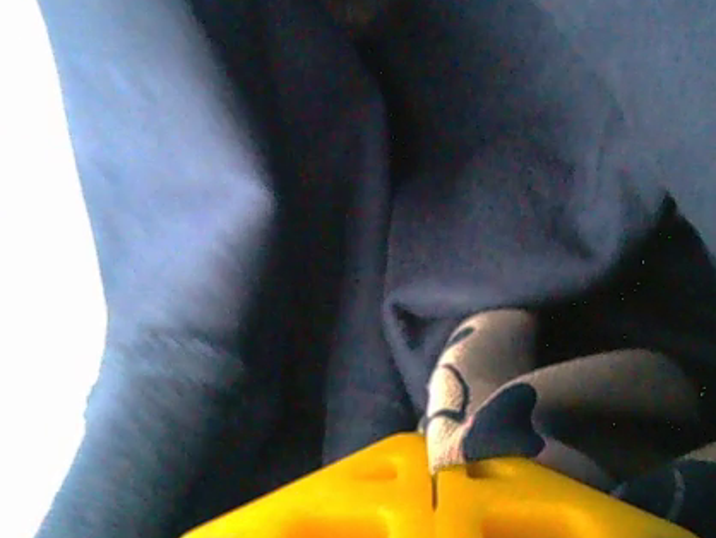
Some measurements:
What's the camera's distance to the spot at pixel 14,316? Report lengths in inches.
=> Roughly 14.3 inches.
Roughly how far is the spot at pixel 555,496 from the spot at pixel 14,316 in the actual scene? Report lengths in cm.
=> Estimated: 35.0 centimetres.
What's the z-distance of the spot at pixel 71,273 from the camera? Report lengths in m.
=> Close to 0.352 metres.
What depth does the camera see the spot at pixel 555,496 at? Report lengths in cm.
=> Approximately 7.2 centimetres.
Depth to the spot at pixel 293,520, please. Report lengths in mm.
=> It's roughly 72 millimetres from the lens.
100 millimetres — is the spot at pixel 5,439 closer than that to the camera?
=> nope
